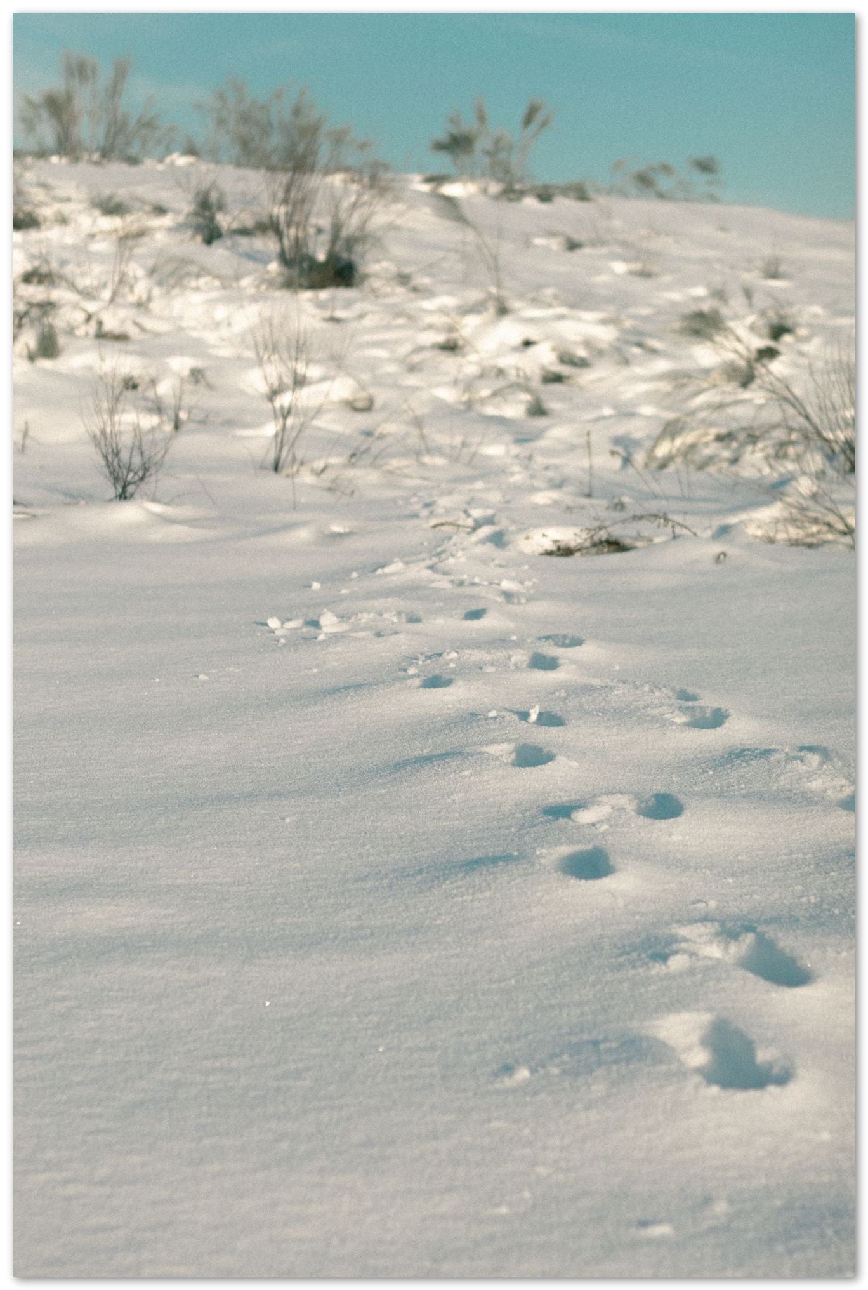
How far is the spot at pixel (x=581, y=802) from me, looking through this camera? Tell me briefly. Looks like 3.88 meters.
camera to the footprint in snow at (x=739, y=952) distance pls
Tell me briefly. Close to 3.29 meters.
Estimate the distance between the camera and the deep footprint at (x=720, y=1052). Answer in a sentence. Its depth is about 3.03 meters.
Judging by depth only, is the spot at pixel (x=250, y=923) nearer to the viewer than the spot at pixel (x=752, y=1097)? Reply YES or NO. NO
